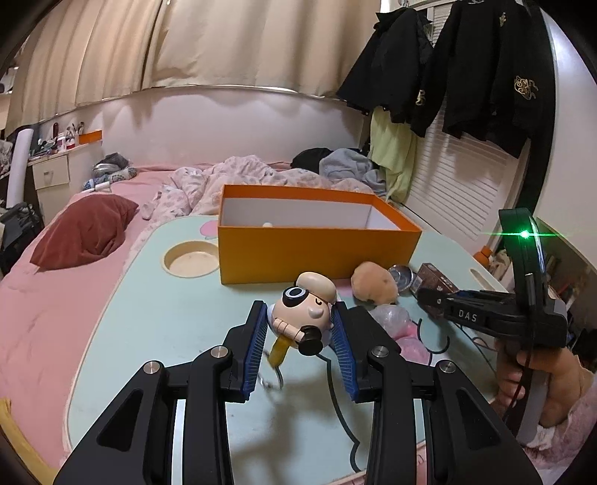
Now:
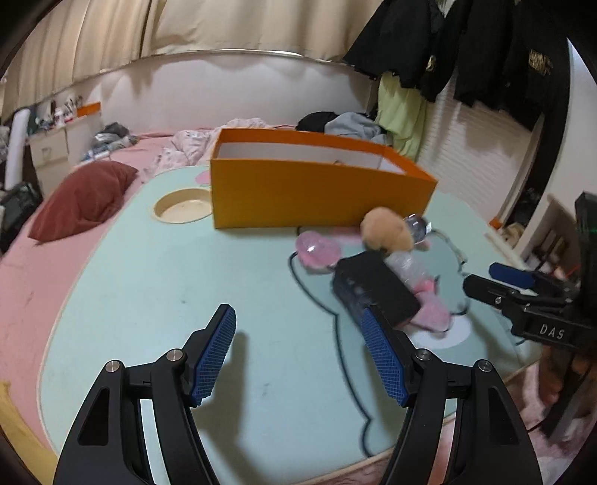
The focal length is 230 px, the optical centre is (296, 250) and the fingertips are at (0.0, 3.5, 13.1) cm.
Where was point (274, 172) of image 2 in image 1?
[274, 238]
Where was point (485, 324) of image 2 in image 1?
[465, 357]
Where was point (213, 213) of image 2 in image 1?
[220, 269]
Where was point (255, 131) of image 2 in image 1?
[255, 187]
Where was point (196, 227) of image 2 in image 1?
[205, 281]
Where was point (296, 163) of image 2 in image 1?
[293, 231]
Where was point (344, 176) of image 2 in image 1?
[335, 236]
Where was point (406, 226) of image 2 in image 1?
[391, 277]
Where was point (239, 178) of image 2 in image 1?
[244, 241]
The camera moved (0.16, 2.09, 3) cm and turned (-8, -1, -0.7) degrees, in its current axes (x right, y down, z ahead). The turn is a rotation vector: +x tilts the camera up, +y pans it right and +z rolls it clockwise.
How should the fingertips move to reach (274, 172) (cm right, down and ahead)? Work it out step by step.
Match in image 1: (274, 238)
Lens distortion: too large to triangulate
Estimated depth ~ 17.4 cm
Right of the camera ~ -1.8 cm
Down from the camera ~ -6.1 cm
From the fingertips = (right, down, depth) - fingertips = (-1.8, -6.1, 17.4) - (0.0, 3.5, 13.1) = (-1.8, -9.6, 4.3) cm
If I closed now, would that point be between the fingertips? no
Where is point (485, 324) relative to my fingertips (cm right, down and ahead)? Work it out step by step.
Match in image 1: (465, 357)
Lens distortion: too large to triangulate
Estimated depth ~ 14.8 cm
Right of the camera ~ 17.2 cm
Down from the camera ~ 6.8 cm
From the fingertips = (right, down, depth) - fingertips = (17.2, 6.8, 14.8) - (0.0, 3.5, 13.1) = (17.2, 3.3, 1.7) cm
If I closed now, would that point be between the fingertips? no
